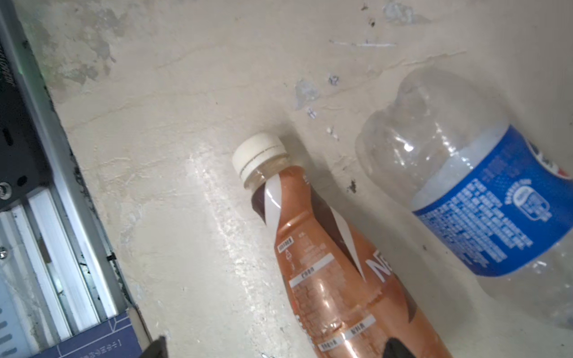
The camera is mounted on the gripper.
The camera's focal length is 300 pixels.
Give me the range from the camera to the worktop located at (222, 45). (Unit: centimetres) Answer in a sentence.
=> The worktop located at (222, 45) sits 20.7 cm from the camera.
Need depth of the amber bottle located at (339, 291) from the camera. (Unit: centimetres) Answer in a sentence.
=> The distance from the camera to the amber bottle located at (339, 291) is 14.0 cm.
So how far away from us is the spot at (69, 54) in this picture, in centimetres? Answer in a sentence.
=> The range from the camera to the spot at (69, 54) is 22.9 cm.
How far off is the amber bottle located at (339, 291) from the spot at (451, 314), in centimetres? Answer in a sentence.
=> The spot at (451, 314) and the amber bottle located at (339, 291) sit about 9.0 cm from each other.
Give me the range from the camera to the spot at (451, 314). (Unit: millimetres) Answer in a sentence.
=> Along the camera's viewing axis, the spot at (451, 314) is 182 mm out.
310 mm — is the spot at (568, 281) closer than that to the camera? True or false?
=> true
